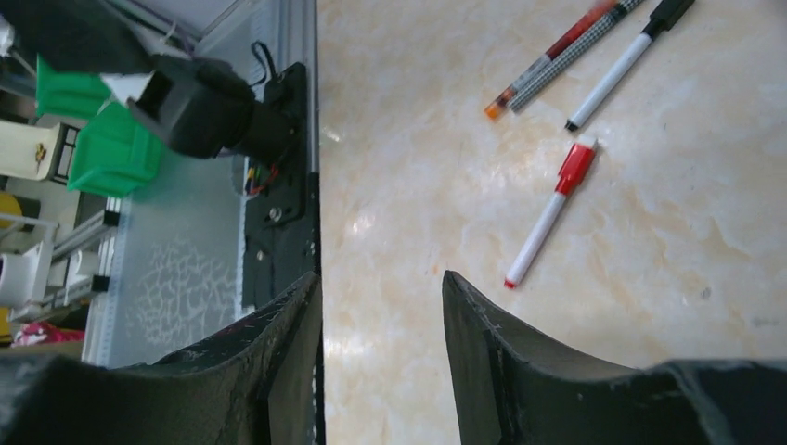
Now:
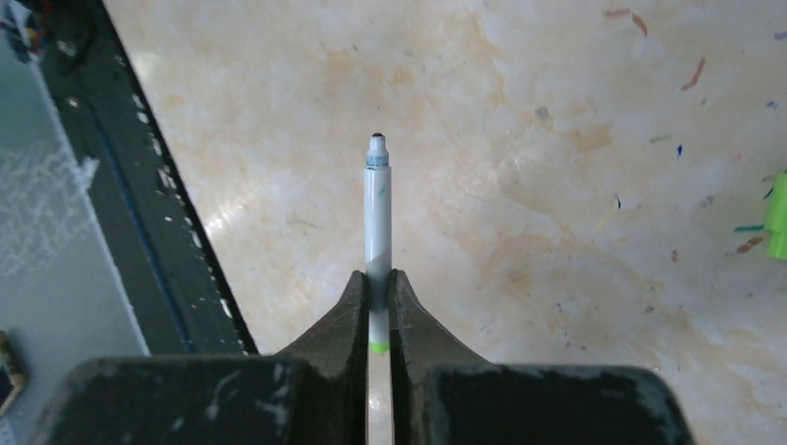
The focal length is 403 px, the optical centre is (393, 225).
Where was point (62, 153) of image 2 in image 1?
[233, 284]
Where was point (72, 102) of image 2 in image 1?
[259, 255]
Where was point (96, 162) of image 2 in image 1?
[255, 311]
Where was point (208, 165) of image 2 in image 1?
[353, 398]
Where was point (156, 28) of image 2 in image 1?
[355, 245]
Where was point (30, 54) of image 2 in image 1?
[244, 191]
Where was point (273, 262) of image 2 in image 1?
out of view
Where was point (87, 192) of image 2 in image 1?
hidden
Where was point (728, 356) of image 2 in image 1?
out of view
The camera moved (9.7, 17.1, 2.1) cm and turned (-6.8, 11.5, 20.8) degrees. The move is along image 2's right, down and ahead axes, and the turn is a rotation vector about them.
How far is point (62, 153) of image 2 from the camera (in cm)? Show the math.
Match in image 1: (233, 284)
Lens distortion: small
Corrected for the turn = (233, 284) rotated by (6.8, -11.5, -20.8) degrees = (163, 312)
Parallax in y = 312 − 153 = 159 px
Pixels from centre = 312 − 225 = 87 px
Depth = (focal length × move down − pixels from centre × move ahead) / parallax = (403 × 17.1 − 87 × 2.1) / 159 = (6891.3 − 182.7) / 159 = 6708.6 / 159 = 42.2 cm
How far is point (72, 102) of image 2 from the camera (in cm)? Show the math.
Match in image 1: (259, 255)
Lens distortion: small
Corrected for the turn = (259, 255) rotated by (6.8, -11.5, -20.8) degrees = (178, 273)
Parallax in y = 273 − 102 = 171 px
Pixels from centre = 273 − 225 = 48 px
Depth = (focal length × move down − pixels from centre × move ahead) / parallax = (403 × 17.1 − 48 × 2.1) / 171 = (6891.3 − 100.8) / 171 = 6790.5 / 171 = 39.7 cm
